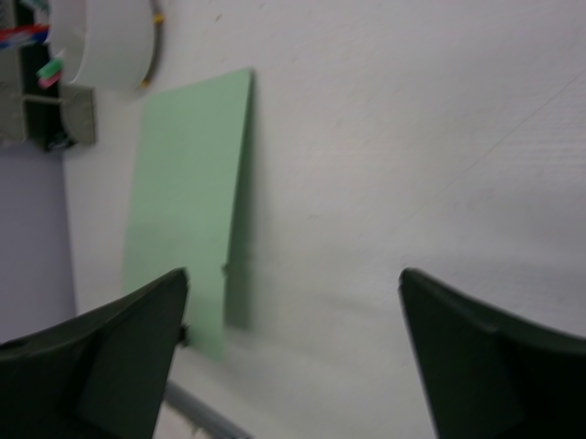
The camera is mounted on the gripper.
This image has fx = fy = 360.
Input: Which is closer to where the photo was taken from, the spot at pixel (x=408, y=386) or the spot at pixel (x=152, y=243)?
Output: spot at pixel (x=408, y=386)
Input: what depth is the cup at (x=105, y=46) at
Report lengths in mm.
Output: 423
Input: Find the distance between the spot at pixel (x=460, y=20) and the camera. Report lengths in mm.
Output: 236
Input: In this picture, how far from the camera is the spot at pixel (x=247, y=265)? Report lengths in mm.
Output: 404
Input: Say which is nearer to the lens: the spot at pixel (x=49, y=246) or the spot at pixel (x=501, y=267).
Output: spot at pixel (x=501, y=267)
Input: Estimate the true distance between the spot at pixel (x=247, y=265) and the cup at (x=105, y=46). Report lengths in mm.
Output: 310
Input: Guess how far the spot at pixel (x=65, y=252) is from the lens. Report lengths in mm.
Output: 814
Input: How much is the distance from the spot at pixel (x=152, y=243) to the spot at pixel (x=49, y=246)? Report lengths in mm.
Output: 511
